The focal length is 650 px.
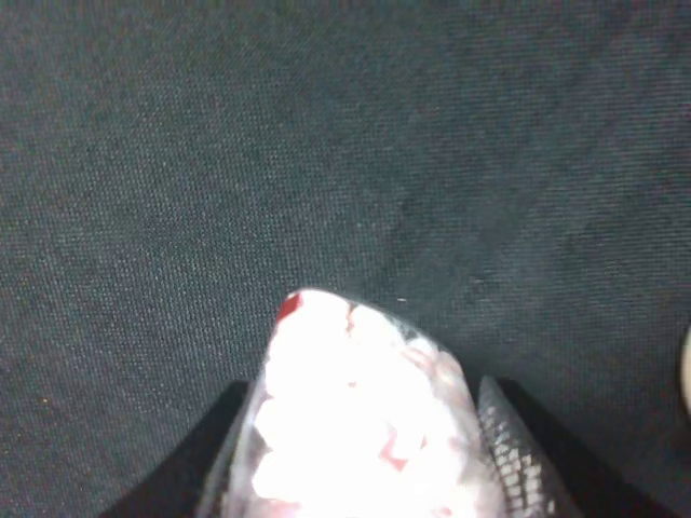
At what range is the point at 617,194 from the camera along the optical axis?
0.246 m

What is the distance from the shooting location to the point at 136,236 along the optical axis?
25.3 cm

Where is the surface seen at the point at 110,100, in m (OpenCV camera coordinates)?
(-0.086, -0.060, 0.243)

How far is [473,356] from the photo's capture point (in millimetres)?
260

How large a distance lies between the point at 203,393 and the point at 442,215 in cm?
12.0

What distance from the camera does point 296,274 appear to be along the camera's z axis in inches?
10.05

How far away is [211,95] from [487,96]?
10.2 cm

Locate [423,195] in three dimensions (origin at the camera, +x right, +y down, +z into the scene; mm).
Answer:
(31, -26, 247)

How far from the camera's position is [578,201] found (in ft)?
0.809

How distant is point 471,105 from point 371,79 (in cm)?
3.8

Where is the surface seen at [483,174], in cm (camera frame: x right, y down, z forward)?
(5.3, -3.4, 24.5)

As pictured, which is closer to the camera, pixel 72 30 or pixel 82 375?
pixel 72 30

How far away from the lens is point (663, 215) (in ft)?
0.810

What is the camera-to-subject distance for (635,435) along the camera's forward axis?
10.47 inches

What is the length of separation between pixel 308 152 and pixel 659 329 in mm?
153

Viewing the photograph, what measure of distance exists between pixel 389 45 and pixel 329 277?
89 mm

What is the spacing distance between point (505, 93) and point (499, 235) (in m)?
0.053

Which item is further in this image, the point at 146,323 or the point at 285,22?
the point at 146,323

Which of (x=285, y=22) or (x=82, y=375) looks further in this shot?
(x=82, y=375)

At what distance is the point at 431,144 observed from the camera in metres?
0.243

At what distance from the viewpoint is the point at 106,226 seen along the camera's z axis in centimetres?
25.3
